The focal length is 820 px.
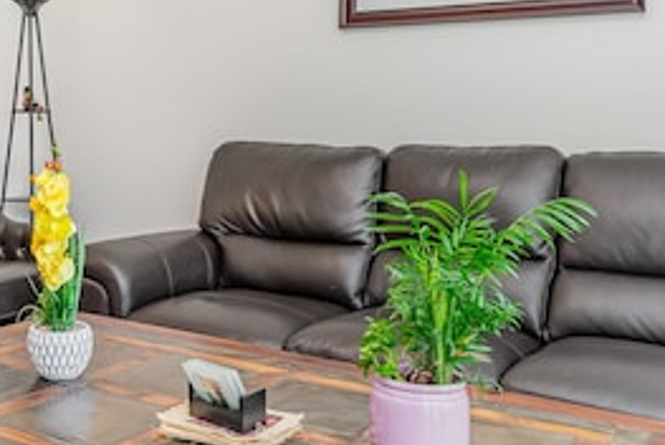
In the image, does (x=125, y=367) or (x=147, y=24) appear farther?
(x=147, y=24)

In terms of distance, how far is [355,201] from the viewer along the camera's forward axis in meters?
2.85

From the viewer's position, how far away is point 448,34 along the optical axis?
3.12 metres

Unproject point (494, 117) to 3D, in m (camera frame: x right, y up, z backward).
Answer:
(0.56, 0.38, -3.07)

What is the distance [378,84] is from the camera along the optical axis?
10.7 ft

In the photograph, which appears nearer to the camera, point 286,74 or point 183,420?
point 183,420

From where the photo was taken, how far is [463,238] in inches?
47.6

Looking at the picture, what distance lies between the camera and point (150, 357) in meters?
1.82

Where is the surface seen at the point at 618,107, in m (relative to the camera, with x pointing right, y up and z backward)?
(0.92, 0.39, -2.91)

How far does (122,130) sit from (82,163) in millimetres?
305

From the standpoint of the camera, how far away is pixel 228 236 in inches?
121

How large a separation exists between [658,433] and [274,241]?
1.68 m

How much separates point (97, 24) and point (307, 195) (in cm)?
164

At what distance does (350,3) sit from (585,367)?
1746 mm

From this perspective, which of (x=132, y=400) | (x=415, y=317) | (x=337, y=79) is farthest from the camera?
(x=337, y=79)

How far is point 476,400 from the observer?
5.33ft

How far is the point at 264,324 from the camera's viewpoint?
8.01 feet

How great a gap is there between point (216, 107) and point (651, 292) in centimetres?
190

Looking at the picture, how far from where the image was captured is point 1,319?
9.31 ft

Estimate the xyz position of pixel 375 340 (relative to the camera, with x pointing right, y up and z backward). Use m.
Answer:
(0.06, -0.17, -1.24)

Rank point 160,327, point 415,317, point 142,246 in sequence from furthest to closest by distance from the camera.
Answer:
point 142,246 → point 160,327 → point 415,317

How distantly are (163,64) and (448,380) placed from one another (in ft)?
9.19

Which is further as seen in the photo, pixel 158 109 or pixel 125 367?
pixel 158 109
